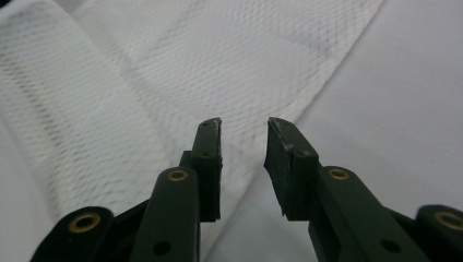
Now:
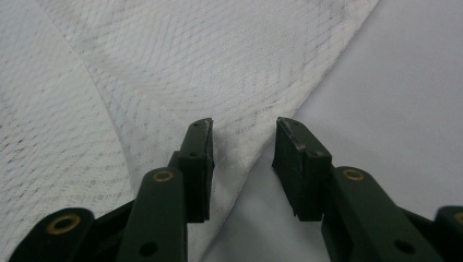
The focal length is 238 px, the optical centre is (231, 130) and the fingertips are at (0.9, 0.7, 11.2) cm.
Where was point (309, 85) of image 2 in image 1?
[303, 105]
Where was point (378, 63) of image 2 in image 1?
[354, 90]
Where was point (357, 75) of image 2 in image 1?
[339, 99]
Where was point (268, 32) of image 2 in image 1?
[271, 66]
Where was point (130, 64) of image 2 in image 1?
[164, 87]
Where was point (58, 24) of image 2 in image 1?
[106, 57]
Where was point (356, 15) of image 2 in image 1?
[337, 55]
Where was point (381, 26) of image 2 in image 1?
[356, 63]
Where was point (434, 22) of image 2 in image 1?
[395, 60]
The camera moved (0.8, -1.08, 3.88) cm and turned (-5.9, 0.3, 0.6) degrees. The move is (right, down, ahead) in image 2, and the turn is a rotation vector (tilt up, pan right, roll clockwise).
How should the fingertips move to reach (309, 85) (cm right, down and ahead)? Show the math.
Same point in image 1: (303, 105)
Lens distortion: small
Without the rotation = (303, 105) rotated by (5.9, -0.3, -0.6) degrees = (302, 79)
Disparity in x = 302 − 309 = -7 px, too small to triangulate
Depth by eye ≈ 12.2 cm
Right of the camera = (x − centre x) × depth ÷ focal length = (309 − 231) × 12.2 ÷ 238 = 4.0 cm
Down from the camera = (y − centre y) × depth ÷ focal length = (85 − 130) × 12.2 ÷ 238 = -2.3 cm
From the fingertips = (right, down, depth) − fingertips = (4.0, -2.3, 12.2) − (0.9, 0.7, 11.2) = (3.1, -3.0, 1.0) cm
Would the fingertips close on that exact spot? no
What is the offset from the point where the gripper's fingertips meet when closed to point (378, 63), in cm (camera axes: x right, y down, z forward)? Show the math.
Same point in image 1: (354, 90)
Lens distortion: small
Without the rotation = (354, 90) rotated by (5.9, -0.3, -0.6) degrees = (355, 63)
Disparity in x = 355 − 378 = -23 px
Pixels from centre = 355 − 231 = 124 px
Depth = (focal length × move right − pixels from centre × move ahead) ÷ disparity = (238 × 0.8 − 124 × 3.88) ÷ (-23) = (190.4 − 481.12) ÷ (-23) = -290.72 ÷ (-23) = 12.6 cm
Right of the camera = (x − centre x) × depth ÷ focal length = (378 − 231) × 12.6 ÷ 238 = 7.8 cm
Down from the camera = (y − centre y) × depth ÷ focal length = (63 − 130) × 12.6 ÷ 238 = -3.5 cm
From the fingertips = (right, down, depth) − fingertips = (7.8, -3.5, 12.6) − (0.9, 0.7, 11.2) = (6.9, -4.2, 1.4) cm
Would the fingertips close on that exact spot? no
